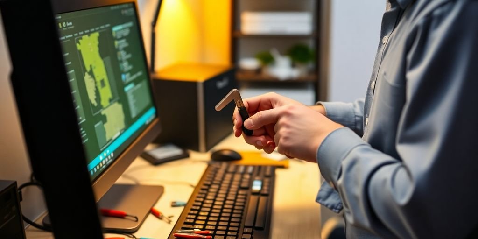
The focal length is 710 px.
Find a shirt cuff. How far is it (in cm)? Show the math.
Position in the image: (336, 152)
Edge pixels: (322, 176), (349, 128)
Apparent span = sqrt((349 - 322)^2 + (176 - 128)^2) = 55 px
True span: about 9.2 cm
Depth = focal length * true span / apparent span = 710 * 9.2 / 55 = 118.8 cm
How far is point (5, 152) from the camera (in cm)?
139.8
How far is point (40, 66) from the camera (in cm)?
104.3
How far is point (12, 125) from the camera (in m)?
1.43
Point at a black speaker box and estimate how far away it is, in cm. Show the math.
Position in the image: (194, 104)
Edge pixels: (191, 148), (196, 63)
Apparent span = sqrt((196 - 191)^2 + (148 - 63)^2) = 85 px
True span: about 22.6 cm
Depth = focal length * true span / apparent span = 710 * 22.6 / 85 = 188.8 cm
